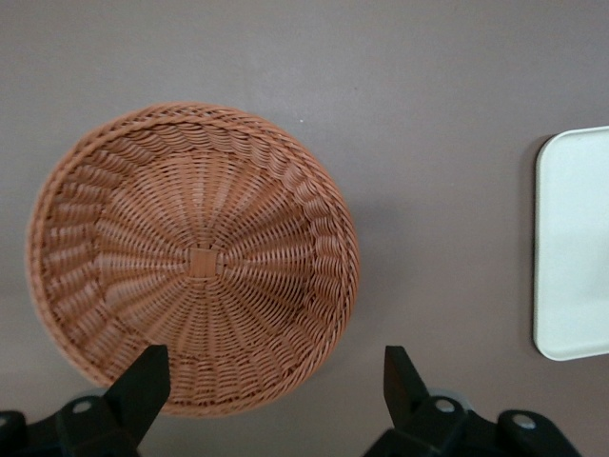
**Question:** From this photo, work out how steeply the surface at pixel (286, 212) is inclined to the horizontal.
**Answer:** 6 degrees

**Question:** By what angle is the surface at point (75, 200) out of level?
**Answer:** 58 degrees

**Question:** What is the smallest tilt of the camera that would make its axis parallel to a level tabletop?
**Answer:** 79 degrees

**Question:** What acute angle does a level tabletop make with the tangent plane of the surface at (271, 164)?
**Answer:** 63 degrees

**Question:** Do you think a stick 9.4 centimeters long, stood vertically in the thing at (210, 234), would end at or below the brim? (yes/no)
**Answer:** no

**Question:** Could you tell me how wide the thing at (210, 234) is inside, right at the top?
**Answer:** 27.4 centimeters

